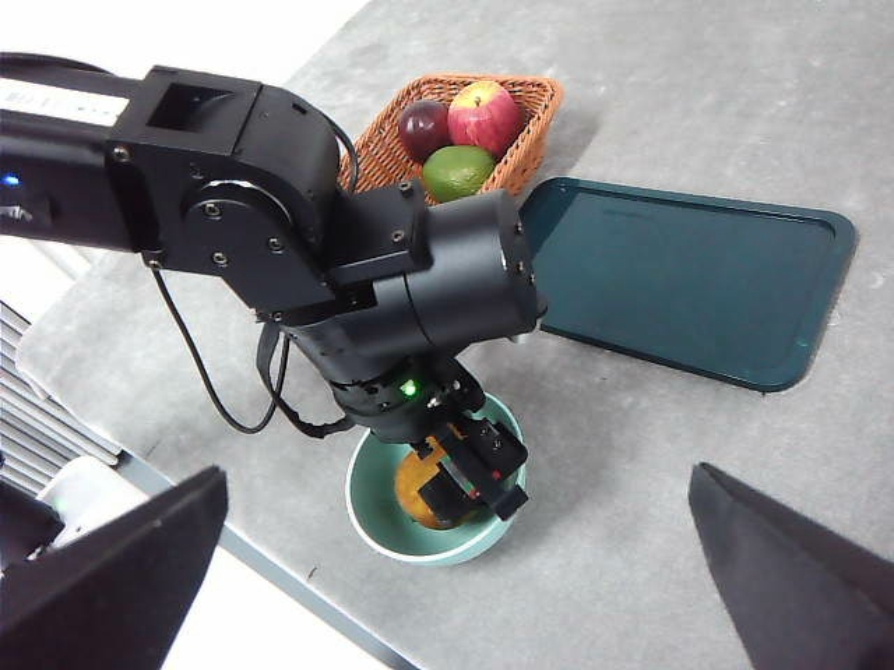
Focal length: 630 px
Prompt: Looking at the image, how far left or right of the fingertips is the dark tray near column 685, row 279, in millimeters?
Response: 174 mm to the right.

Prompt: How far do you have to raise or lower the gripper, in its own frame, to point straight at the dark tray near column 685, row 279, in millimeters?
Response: 65 mm down.

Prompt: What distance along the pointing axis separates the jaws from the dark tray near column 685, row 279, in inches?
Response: 14.3 in.

